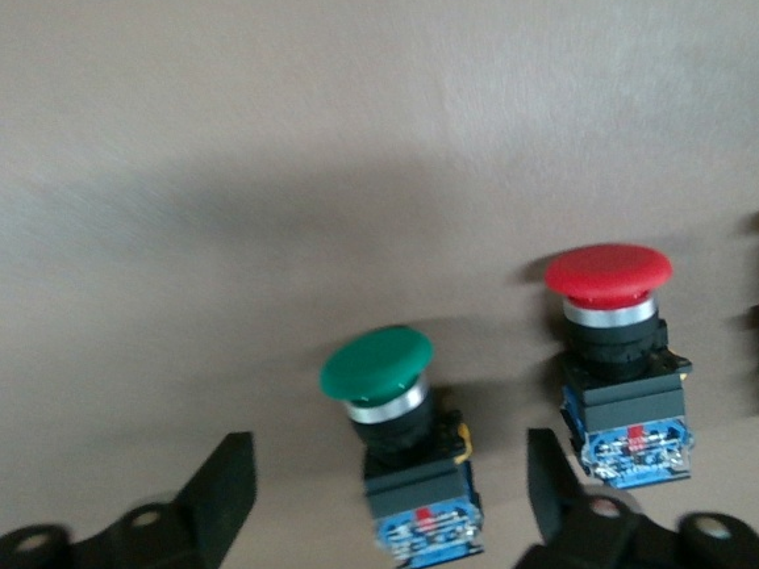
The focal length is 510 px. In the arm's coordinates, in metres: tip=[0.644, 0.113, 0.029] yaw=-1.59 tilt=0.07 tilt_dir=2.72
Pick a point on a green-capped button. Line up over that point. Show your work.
Green-capped button: pixel (376, 364)
Where the gripper would land: (390, 441)
Offset right in the picture ≈ -0.004 m
Offset up in the picture ≈ 0.025 m
Picture right, in the arm's axes = (cos(yaw), sin(yaw)) = (cos(-1.59), sin(-1.59)) = (-0.019, -1.000)
Picture up, in the arm's axes = (-sin(yaw), cos(yaw)) = (1.000, -0.019)
Move = offset right · picture right + offset up · picture up = -0.004 · (-0.019, -1.000) + 0.025 · (1.000, -0.019) = (0.025, 0.004) m
Goal = tip + move = (0.644, 0.113) + (0.025, 0.004) = (0.669, 0.117) m
Distance to move = √(0.025² + 0.004²) = 0.025 m
Lined up before the move (within 0.02 m)? 0.025 ≥ 0.02, so no
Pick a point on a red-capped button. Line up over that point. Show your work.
Red-capped button: pixel (609, 275)
Where the gripper would land: (390, 441)
Offset right in the picture ≈ 0.068 m
Offset up in the picture ≈ 0.054 m
Picture right, in the arm's axes = (cos(yaw), sin(yaw)) = (cos(-1.59), sin(-1.59)) = (-0.019, -1.000)
Picture up, in the arm's axes = (-sin(yaw), cos(yaw)) = (1.000, -0.019)
Move = offset right · picture right + offset up · picture up = 0.068 · (-0.019, -1.000) + 0.054 · (1.000, -0.019) = (0.053, -0.069) m
Goal = tip + move = (0.644, 0.113) + (0.053, -0.069) = (0.697, 0.044) m
Distance to move = √(0.053² + (-0.069)²) = 0.087 m
Lined up before the move (within 0.02 m)? 0.087 ≥ 0.02, so no
